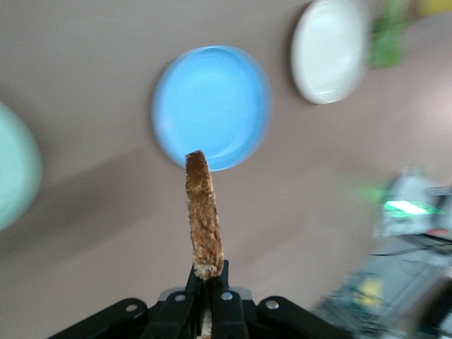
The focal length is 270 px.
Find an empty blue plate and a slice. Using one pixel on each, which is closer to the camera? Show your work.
Empty blue plate: pixel (212, 106), depth ≈ 45.8 cm
Slice: pixel (203, 211), depth ≈ 13.1 cm
Comparison: 13.1 < 45.8
Answer: slice
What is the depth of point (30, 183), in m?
0.356
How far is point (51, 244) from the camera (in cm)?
39.3
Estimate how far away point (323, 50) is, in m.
0.562
